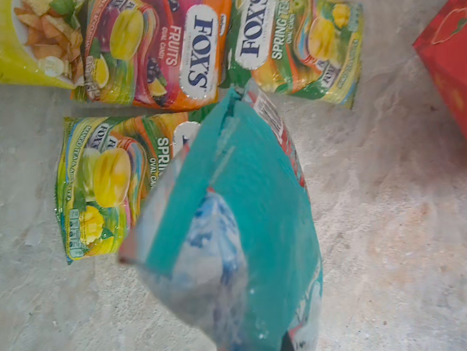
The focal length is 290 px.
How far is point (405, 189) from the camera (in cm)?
32.9
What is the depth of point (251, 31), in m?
0.303
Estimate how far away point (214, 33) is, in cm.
30.9
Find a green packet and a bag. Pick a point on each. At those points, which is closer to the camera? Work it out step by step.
Green packet: pixel (294, 37), depth ≈ 30.1 cm
Bag: pixel (5, 35), depth ≈ 26.3 cm
Comparison: 26.3 < 30.1
Answer: bag
